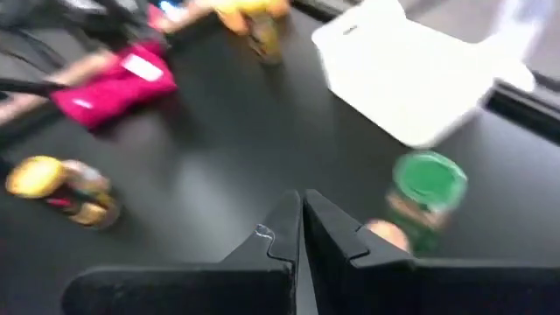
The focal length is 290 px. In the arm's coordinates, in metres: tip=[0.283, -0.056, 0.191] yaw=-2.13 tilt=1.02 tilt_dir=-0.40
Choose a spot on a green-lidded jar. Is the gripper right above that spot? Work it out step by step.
Green-lidded jar: at (426, 192)
Where the gripper would land: (345, 300)
Error right in the picture ≈ 0.070 m
Error up in the picture ≈ 0.048 m
Picture right, in the arm's axes = (cos(yaw), sin(yaw)) = (cos(-2.13), sin(-2.13)) = (-0.531, -0.848)
Picture up, in the arm's axes = (-sin(yaw), cos(yaw)) = (0.848, -0.531)
Move = error right * picture right + error up * picture up = 0.070 * (-0.531, -0.848) + 0.048 * (0.848, -0.531) = (0.004, -0.085) m
Goal = tip + move = (0.283, -0.056) + (0.004, -0.085) = (0.287, -0.141) m
Length of the move = sqrt(0.004^2 + (-0.085)^2) = 0.085 m
Lined up (within 0.02 m)? 0.085 >= 0.02, so no
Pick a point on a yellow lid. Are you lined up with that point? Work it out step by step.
Yellow lid: at (38, 176)
Where the gripper would land: (345, 300)
Error right in the picture ≈ -0.315 m
Error up in the picture ≈ 0.120 m
Picture right, in the arm's axes = (cos(yaw), sin(yaw)) = (cos(-2.13), sin(-2.13)) = (-0.531, -0.848)
Picture up, in the arm's axes = (-sin(yaw), cos(yaw)) = (0.848, -0.531)
Move = error right * picture right + error up * picture up = -0.315 * (-0.531, -0.848) + 0.120 * (0.848, -0.531) = (0.269, 0.203) m
Goal = tip + move = (0.283, -0.056) + (0.269, 0.203) = (0.552, 0.147) m
Length of the move = sqrt(0.269^2 + 0.203^2) = 0.337 m
Lined up (within 0.02 m)? 0.337 >= 0.02, so no
